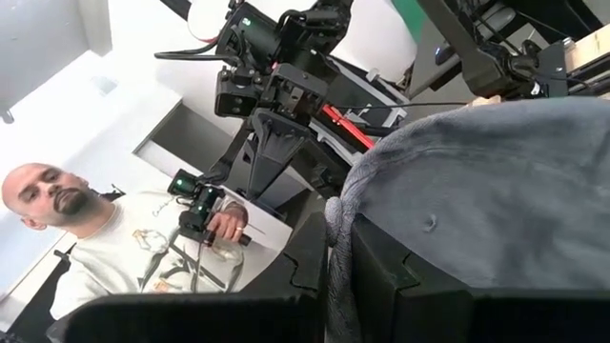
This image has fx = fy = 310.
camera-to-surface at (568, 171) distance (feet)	0.4
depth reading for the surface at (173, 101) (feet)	13.2
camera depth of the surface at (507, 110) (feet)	0.4
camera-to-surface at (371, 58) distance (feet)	11.3
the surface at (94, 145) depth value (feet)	11.3
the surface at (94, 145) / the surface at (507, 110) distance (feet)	13.7
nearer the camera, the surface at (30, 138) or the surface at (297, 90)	surface at (297, 90)
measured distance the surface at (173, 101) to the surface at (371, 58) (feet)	8.4
